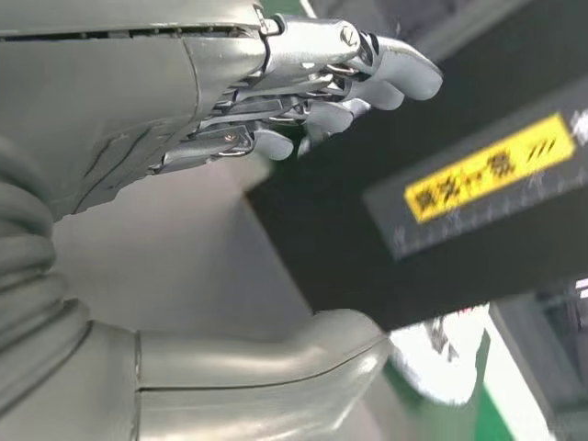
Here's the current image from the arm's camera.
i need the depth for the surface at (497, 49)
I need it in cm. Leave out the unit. 20.7
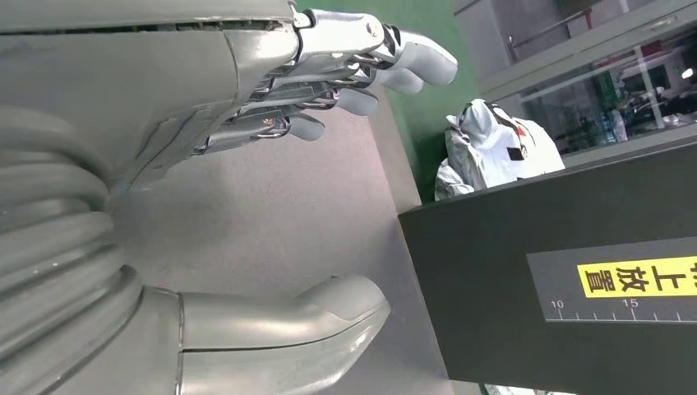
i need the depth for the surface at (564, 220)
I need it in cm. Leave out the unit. 23.3
